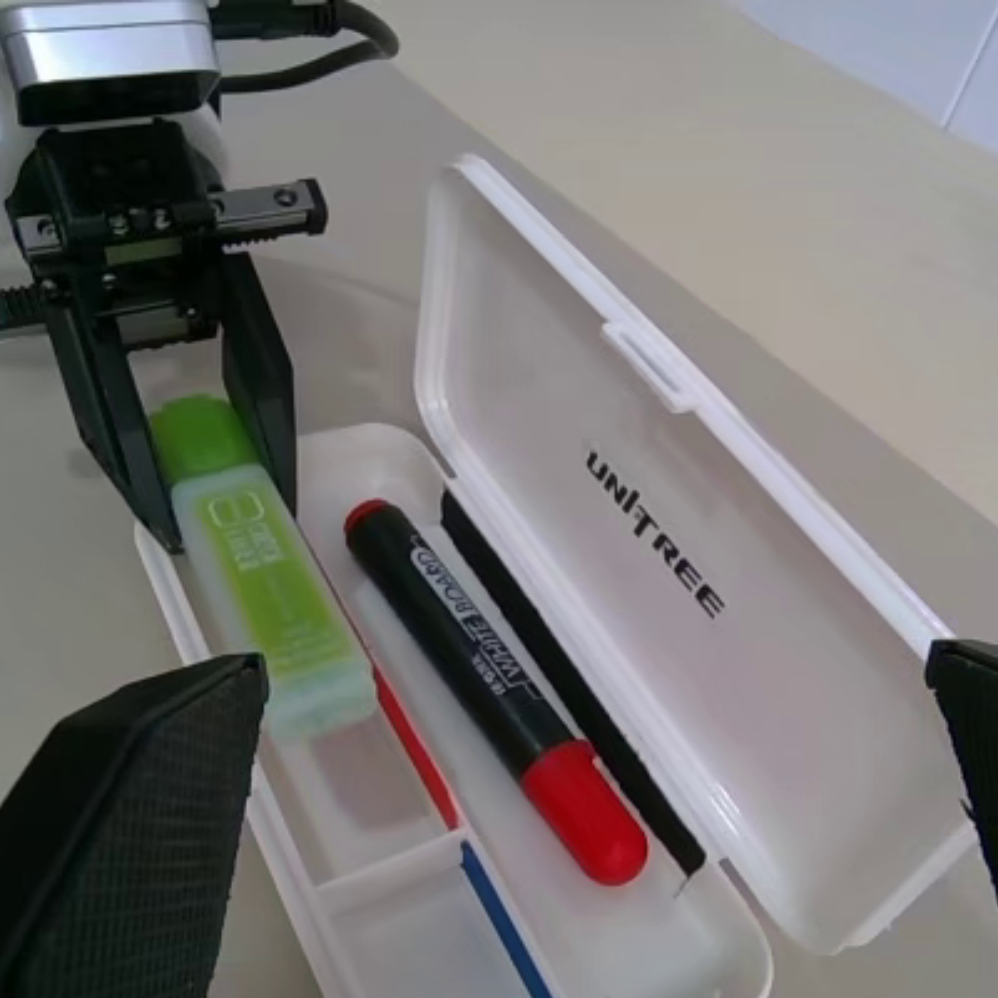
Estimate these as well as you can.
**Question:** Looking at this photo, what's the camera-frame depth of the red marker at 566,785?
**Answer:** 0.235 meters

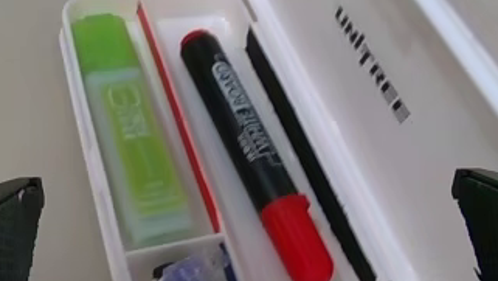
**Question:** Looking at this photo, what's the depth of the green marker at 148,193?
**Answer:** 0.234 meters

